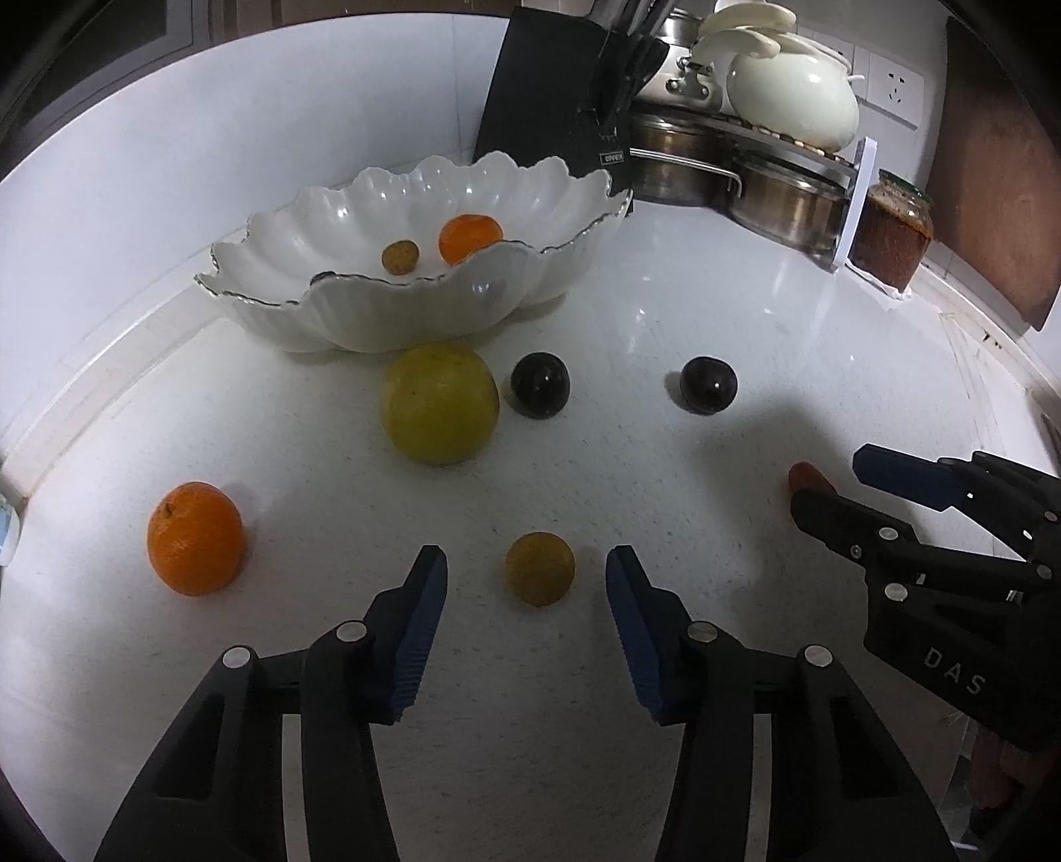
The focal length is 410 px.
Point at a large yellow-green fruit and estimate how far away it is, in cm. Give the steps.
Location: (439, 412)
Opposite edges: (440, 342), (440, 465)
Size in the image = 465 - 342 = 123 px
Actual size: about 4.7 cm
Depth = focal length * actual size / size in the image = 410 * 4.7 / 123 = 15.7 cm
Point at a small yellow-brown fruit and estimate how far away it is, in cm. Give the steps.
Location: (539, 569)
Opposite edges: (522, 602), (556, 535)
Size in the image = sqrt((556 - 522)^2 + (602 - 535)^2) = 75 px
Actual size: about 2.4 cm
Depth = focal length * actual size / size in the image = 410 * 2.4 / 75 = 13.1 cm
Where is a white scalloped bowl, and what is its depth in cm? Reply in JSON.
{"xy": [372, 312], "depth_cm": 15.0}
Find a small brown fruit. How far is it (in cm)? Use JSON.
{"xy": [400, 256], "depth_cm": 25.1}
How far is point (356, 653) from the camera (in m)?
0.066
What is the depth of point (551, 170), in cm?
28.2
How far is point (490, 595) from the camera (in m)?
0.131
